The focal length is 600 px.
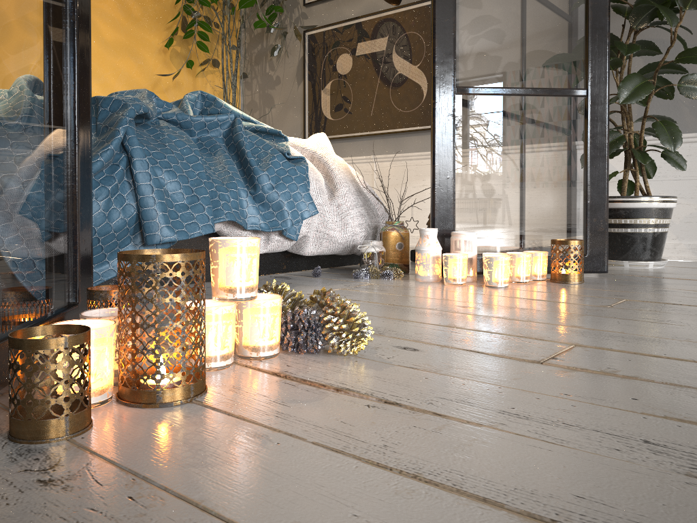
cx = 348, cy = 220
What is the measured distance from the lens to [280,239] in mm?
2048

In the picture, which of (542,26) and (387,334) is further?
(542,26)

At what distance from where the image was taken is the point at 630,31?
99.9 inches

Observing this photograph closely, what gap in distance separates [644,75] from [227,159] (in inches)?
70.1

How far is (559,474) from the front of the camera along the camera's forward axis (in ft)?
1.80

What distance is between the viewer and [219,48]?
15.3 ft

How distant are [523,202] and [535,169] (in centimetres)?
13

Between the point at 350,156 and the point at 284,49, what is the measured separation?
1.06m

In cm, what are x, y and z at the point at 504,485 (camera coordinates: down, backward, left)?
(23, -53, -14)

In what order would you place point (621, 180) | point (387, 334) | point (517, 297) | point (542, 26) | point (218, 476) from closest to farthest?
point (218, 476) < point (387, 334) < point (517, 297) < point (542, 26) < point (621, 180)

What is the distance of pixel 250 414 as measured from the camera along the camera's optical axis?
710 millimetres

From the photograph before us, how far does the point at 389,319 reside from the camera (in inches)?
51.9

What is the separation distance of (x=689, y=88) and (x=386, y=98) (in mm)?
1915

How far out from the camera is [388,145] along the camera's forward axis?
3.95m

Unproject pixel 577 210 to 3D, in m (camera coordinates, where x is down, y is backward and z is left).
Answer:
(-0.04, -2.17, -0.82)

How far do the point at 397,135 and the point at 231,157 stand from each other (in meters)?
2.03

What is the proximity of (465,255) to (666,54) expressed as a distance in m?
1.16

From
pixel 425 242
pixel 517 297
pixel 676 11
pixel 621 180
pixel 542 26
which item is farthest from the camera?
pixel 621 180

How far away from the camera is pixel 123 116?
161cm

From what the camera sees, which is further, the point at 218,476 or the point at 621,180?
the point at 621,180

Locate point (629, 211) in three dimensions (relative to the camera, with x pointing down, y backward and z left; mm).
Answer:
(-36, -2444, -1140)

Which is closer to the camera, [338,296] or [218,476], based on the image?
[218,476]

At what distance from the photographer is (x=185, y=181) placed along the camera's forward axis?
5.80 ft
